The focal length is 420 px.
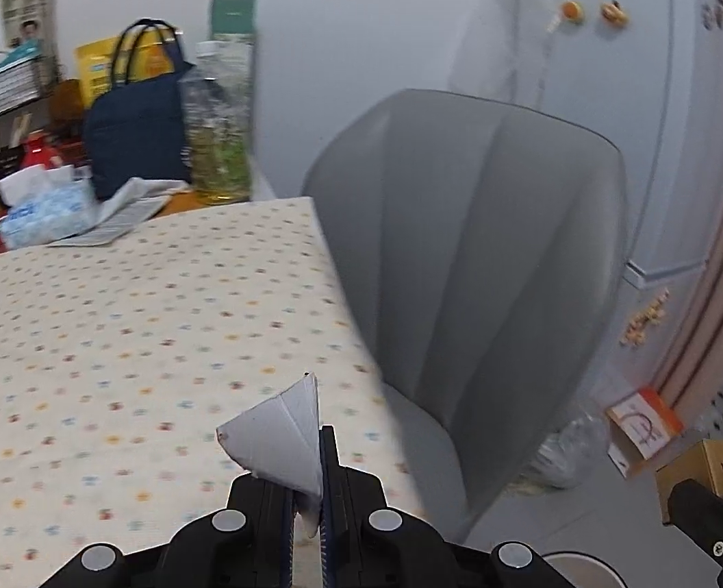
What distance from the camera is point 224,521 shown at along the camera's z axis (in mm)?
65

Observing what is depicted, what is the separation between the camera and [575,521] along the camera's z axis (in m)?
0.881

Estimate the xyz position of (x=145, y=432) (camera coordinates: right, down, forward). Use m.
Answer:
(-0.137, 0.088, 0.233)

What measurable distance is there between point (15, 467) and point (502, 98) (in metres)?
1.214

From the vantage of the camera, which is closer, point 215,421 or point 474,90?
point 215,421

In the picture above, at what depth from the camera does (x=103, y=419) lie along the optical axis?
0.778 feet

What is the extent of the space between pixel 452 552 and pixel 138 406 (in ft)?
0.824

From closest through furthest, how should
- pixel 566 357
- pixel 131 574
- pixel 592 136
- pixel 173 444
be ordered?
pixel 131 574
pixel 173 444
pixel 566 357
pixel 592 136

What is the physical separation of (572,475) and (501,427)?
573 mm

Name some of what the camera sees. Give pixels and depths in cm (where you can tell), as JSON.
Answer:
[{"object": "tabletop", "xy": [62, 374], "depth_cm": 26.5}, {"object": "tall clear bottle", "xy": [224, 134]}, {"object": "navy bag", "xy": [138, 147], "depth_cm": 54.1}]

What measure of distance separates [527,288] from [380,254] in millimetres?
237

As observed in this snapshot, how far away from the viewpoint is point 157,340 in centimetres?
30.8

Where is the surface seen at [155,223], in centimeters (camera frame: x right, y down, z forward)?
(-25.5, -9.4, 47.9)

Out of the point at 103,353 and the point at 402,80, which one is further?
the point at 402,80

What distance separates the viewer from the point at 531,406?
0.436 m

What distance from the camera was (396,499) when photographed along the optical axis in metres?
0.212

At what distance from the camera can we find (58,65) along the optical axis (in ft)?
2.135

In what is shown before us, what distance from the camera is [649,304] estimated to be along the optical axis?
2.803ft
